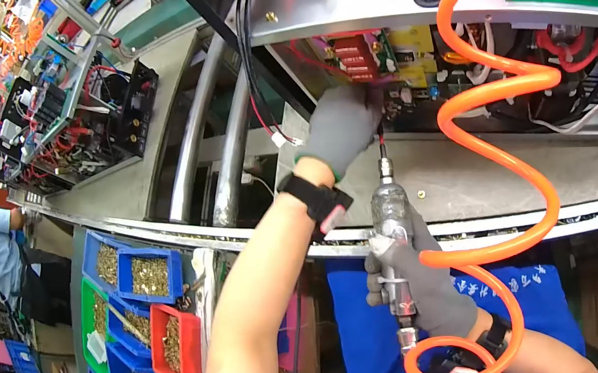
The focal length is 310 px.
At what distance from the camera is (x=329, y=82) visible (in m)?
0.39

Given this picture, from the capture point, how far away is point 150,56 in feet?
2.98

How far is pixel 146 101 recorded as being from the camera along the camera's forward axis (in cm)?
77.6

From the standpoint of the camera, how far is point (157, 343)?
0.50 meters

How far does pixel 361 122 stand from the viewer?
1.046 ft

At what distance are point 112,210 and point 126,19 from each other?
107.4 cm

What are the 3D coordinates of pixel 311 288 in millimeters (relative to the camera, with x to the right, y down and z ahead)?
(27, 288, 842)

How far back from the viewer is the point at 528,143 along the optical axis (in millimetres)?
358

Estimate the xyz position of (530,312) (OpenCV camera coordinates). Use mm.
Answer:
(336, 215, 352)

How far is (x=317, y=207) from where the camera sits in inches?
12.45

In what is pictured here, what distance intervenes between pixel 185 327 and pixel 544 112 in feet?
2.06

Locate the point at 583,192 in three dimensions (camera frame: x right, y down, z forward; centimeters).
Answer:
(38.4, 2.6, 29.4)

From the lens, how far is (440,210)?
395mm

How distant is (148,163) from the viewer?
2.474ft
